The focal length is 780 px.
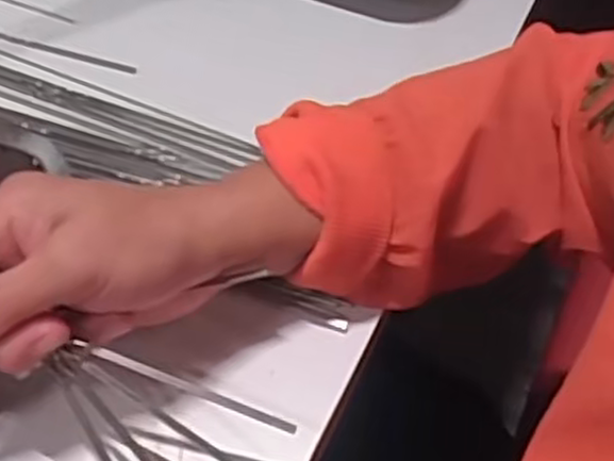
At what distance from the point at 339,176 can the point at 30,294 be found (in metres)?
0.13

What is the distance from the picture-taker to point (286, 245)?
0.33 m

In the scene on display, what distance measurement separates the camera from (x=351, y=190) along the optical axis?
1.091 ft

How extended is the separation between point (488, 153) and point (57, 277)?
0.19 m

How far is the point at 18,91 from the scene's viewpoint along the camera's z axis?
1.560 feet

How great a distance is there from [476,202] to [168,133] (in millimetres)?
187

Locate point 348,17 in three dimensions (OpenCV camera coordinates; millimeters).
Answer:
(28, -143, 509)

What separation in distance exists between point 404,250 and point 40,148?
0.19 meters

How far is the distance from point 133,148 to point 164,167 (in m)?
0.02

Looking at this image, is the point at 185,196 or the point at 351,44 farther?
the point at 351,44

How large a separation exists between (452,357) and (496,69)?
1.425 feet

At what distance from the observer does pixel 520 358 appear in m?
0.75

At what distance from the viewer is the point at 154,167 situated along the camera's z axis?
1.414 feet

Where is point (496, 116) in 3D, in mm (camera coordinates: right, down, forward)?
(87, -52, 351)

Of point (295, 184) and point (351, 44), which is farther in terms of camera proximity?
point (351, 44)

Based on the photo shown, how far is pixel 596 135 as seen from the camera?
1.096ft

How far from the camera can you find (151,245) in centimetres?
29.7

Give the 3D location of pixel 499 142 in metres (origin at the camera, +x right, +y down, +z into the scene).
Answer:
(0.087, -0.040, 0.349)

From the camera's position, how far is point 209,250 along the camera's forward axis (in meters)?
0.31

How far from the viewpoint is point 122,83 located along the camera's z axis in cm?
47.9
